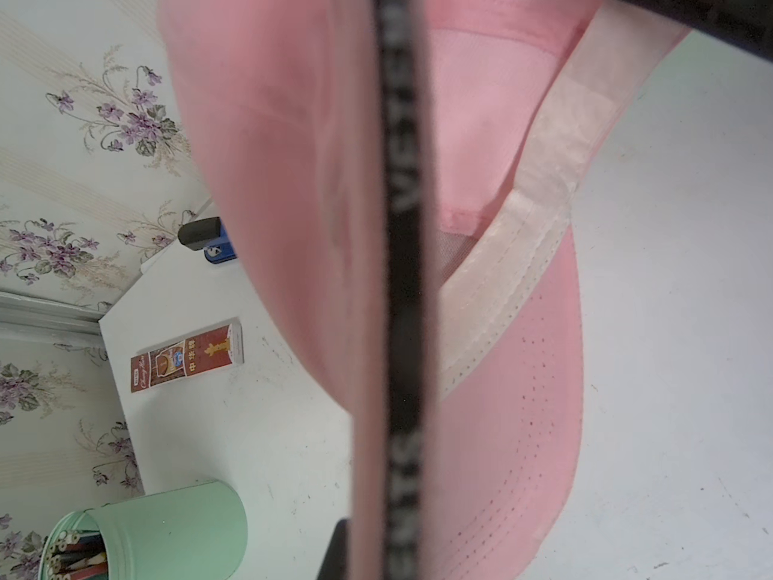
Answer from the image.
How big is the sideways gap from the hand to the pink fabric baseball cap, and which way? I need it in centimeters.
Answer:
right 6.9
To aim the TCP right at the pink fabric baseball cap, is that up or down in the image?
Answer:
up
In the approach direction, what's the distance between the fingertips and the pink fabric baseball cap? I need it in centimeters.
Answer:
12.8
